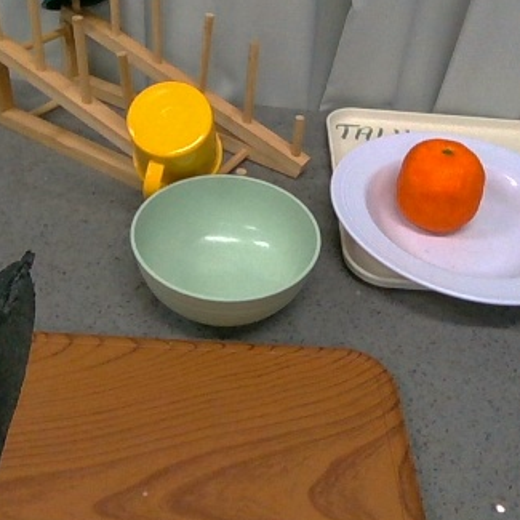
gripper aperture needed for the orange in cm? 6.9 cm
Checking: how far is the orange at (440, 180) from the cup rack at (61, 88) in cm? 35.0 cm
